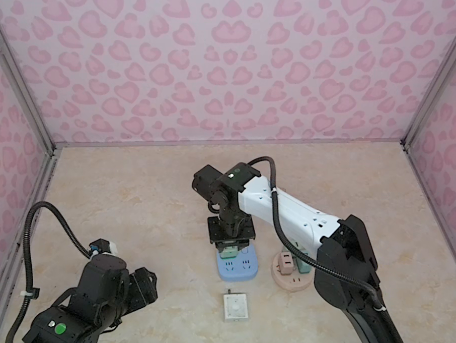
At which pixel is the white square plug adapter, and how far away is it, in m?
(235, 305), 0.862 m
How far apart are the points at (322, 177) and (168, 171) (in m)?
0.470
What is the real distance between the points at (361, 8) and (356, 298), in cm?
71.5
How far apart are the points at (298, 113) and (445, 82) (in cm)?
40.9
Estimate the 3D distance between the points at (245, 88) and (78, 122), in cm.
54.2
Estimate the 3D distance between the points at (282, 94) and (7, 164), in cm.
81.5
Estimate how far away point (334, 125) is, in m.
1.224
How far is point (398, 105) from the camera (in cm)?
116.1
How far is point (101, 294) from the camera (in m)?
0.582
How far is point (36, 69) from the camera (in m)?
1.055
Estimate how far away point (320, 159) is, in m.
1.193
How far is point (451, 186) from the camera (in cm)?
107.2
